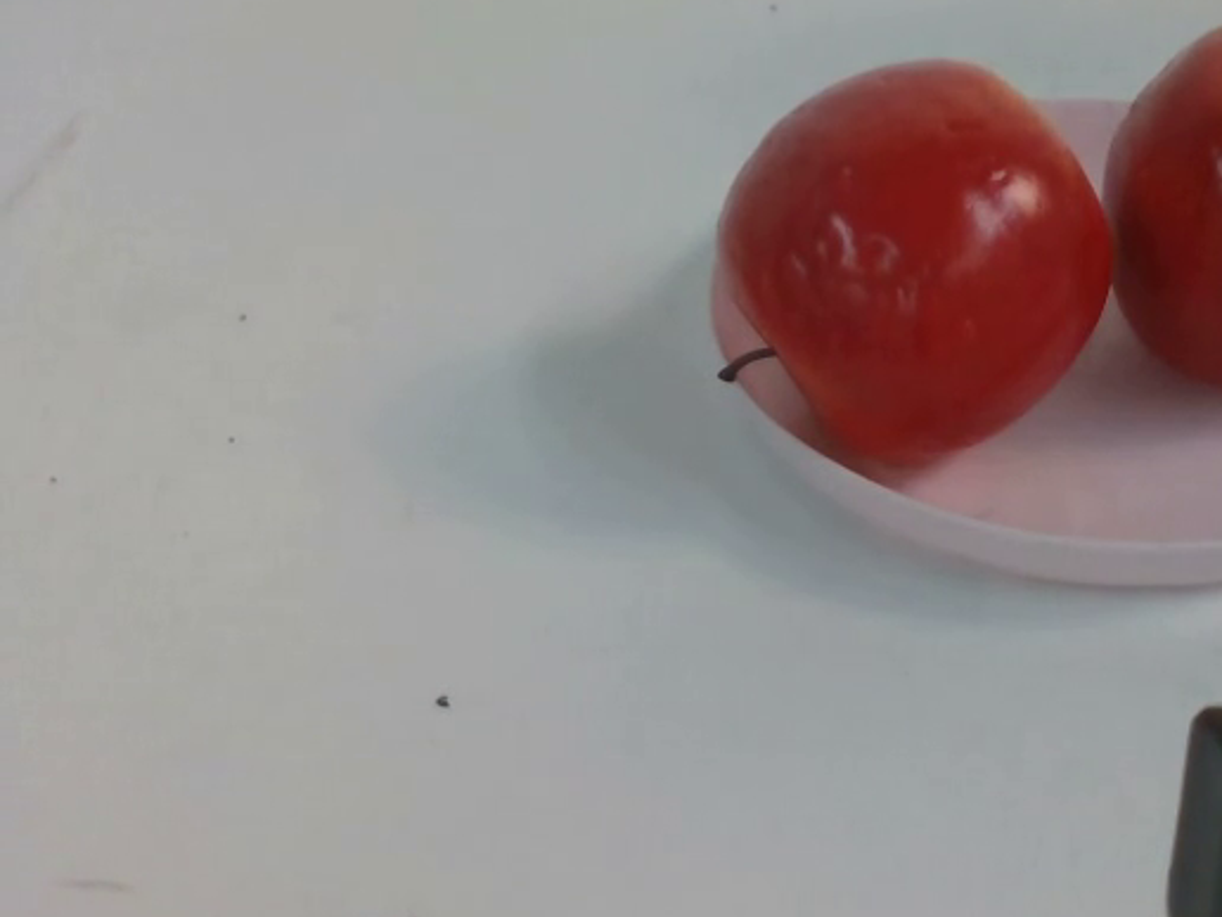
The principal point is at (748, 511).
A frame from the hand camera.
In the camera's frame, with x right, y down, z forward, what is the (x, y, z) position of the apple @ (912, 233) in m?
0.030, -0.051, 0.264
